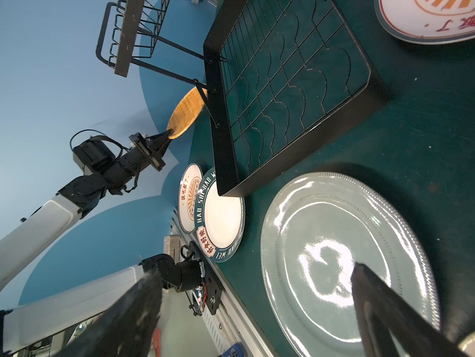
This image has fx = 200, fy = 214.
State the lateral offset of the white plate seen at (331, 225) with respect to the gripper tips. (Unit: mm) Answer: 106 mm right
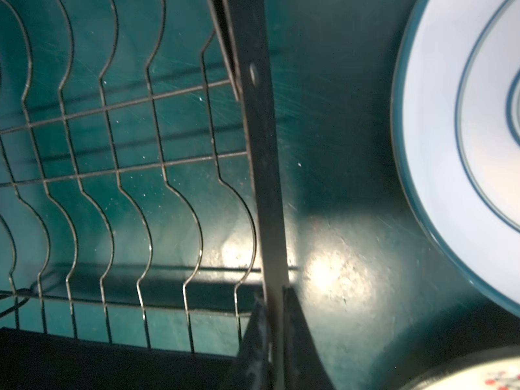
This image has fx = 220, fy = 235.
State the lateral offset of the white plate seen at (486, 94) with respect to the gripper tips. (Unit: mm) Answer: 107 mm right
